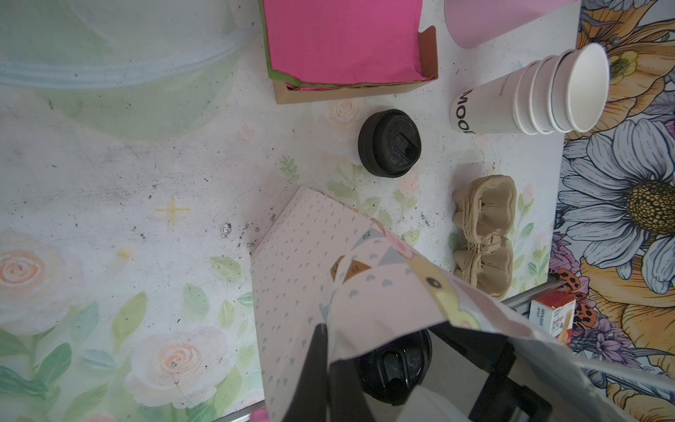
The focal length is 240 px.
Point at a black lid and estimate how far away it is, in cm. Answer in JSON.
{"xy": [390, 142], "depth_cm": 32.1}
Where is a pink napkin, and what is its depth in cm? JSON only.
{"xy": [336, 41], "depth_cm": 26.8}
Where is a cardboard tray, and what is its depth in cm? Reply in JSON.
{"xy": [287, 97], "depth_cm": 27.1}
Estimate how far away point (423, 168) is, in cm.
39.9
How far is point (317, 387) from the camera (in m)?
0.06
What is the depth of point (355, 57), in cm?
28.2
